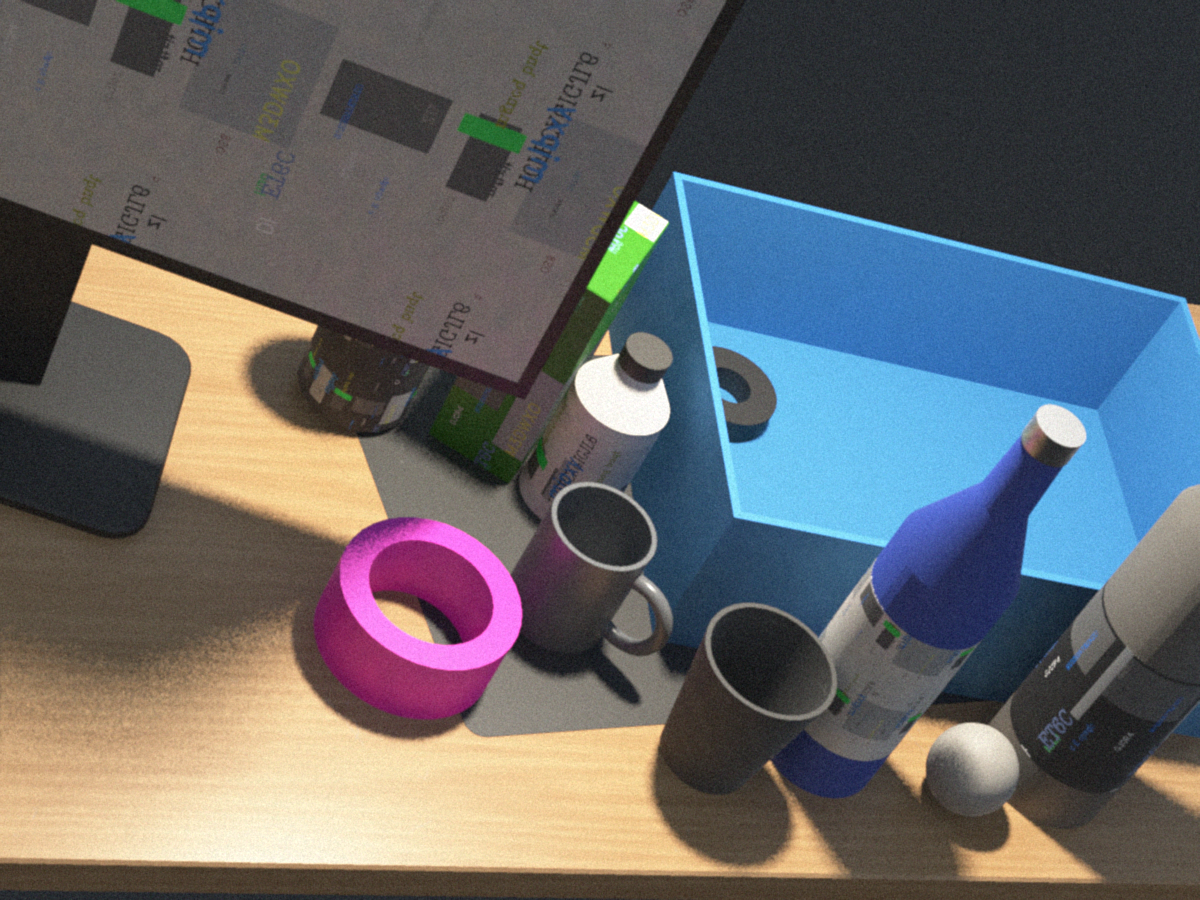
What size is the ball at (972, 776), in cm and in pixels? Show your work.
Real size: about 5.6 cm
Endpoints: (972, 723), (972, 816)
Apparent size = 816 - 723 = 93 px
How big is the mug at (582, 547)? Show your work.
Real size: about 9.7 cm
Endpoints: (572, 484), (598, 640)
Apparent size = sqrt((598 - 572)^2 + (640 - 484)^2) = 158 px
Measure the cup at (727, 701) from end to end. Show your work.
Real size: about 11.5 cm
Endpoints: (664, 759), (808, 628)
Apparent size = sqrt((808 - 664)^2 + (759 - 628)^2) = 195 px
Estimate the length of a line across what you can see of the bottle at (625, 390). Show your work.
Real size: about 10.8 cm
Endpoints: (569, 485), (657, 338)
Apparent size = sqrt((657 - 569)^2 + (485 - 338)^2) = 171 px
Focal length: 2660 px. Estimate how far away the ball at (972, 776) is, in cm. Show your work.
Depth = focal length * real size / apparent size = 2660 * 5.6 / 93 = 160.2 cm
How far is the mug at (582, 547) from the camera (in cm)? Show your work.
Depth = focal length * real size / apparent size = 2660 * 9.7 / 158 = 163.3 cm
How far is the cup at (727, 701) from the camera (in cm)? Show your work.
Depth = focal length * real size / apparent size = 2660 * 11.5 / 195 = 156.9 cm
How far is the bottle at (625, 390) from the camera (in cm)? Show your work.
Depth = focal length * real size / apparent size = 2660 * 10.8 / 171 = 168.0 cm
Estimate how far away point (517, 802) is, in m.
1.50
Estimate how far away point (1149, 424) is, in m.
1.89
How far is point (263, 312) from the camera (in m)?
1.69
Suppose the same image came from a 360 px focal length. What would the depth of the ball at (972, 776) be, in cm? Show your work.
Depth = focal length * real size / apparent size = 360 * 5.6 / 93 = 21.7 cm
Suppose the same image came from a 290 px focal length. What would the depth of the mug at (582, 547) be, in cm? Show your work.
Depth = focal length * real size / apparent size = 290 * 9.7 / 158 = 17.8 cm
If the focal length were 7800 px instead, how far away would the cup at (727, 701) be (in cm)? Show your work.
Depth = focal length * real size / apparent size = 7800 * 11.5 / 195 = 460.0 cm
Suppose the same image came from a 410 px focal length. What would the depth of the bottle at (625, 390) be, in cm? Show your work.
Depth = focal length * real size / apparent size = 410 * 10.8 / 171 = 25.9 cm
